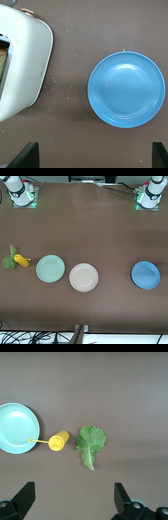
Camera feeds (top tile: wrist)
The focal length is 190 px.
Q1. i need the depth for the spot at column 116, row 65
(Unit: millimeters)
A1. around 489 millimeters

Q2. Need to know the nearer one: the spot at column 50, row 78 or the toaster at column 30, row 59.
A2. the toaster at column 30, row 59

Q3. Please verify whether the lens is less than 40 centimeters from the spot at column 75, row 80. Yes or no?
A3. no

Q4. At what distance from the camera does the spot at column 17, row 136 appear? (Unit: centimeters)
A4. around 55.4 centimeters

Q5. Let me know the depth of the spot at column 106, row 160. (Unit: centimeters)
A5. around 54.2 centimeters

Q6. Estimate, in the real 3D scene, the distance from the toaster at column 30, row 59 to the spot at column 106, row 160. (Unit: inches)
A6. around 13.7 inches

